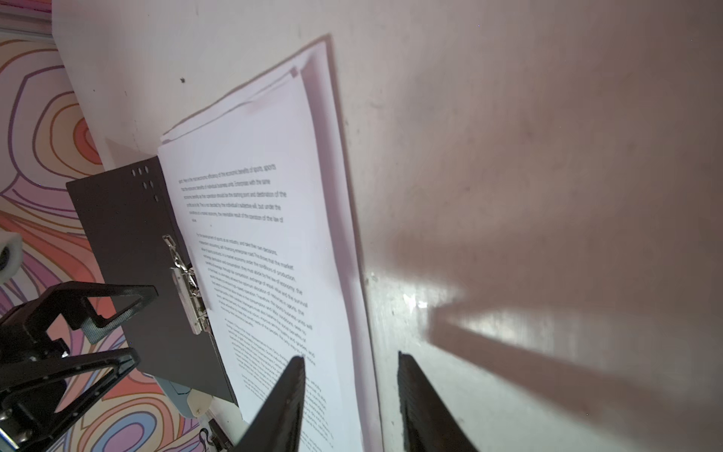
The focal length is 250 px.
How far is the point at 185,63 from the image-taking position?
16.0cm

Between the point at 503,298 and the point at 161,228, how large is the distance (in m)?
0.343

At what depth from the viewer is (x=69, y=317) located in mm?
268

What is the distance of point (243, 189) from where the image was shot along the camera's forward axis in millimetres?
156

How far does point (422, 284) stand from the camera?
96 millimetres

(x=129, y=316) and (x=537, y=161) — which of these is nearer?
(x=537, y=161)

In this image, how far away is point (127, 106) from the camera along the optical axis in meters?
0.273

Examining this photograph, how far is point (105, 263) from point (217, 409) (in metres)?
0.304

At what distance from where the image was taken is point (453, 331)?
0.306ft

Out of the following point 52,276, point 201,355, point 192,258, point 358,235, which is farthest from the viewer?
point 52,276

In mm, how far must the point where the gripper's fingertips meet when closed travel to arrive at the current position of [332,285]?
42

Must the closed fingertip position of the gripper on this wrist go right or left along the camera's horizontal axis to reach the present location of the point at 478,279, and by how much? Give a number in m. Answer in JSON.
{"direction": "right", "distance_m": 0.042}

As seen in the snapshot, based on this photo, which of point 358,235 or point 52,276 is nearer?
point 358,235

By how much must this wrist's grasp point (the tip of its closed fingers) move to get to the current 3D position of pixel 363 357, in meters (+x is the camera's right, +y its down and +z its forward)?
(0.008, 0.014, 0.037)

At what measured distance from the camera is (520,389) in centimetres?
8.3

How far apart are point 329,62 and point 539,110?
6.8 cm

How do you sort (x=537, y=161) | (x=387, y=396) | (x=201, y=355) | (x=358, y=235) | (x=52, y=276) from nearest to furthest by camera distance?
1. (x=537, y=161)
2. (x=358, y=235)
3. (x=387, y=396)
4. (x=201, y=355)
5. (x=52, y=276)

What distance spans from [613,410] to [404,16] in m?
0.116

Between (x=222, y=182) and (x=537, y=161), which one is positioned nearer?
(x=537, y=161)

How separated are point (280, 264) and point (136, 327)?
401mm

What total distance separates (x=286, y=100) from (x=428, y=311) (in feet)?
0.330

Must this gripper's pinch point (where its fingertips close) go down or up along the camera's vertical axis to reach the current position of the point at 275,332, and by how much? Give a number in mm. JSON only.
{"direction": "down", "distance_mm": 24}

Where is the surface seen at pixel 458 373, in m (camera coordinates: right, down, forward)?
(0.042, 0.053, 0.097)

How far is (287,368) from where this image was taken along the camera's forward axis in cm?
8.5

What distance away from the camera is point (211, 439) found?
51.3 centimetres

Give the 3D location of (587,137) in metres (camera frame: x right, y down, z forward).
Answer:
(0.052, -0.018, 0.056)

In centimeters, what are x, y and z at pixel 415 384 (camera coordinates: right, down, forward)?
(2.0, 4.5, 7.6)
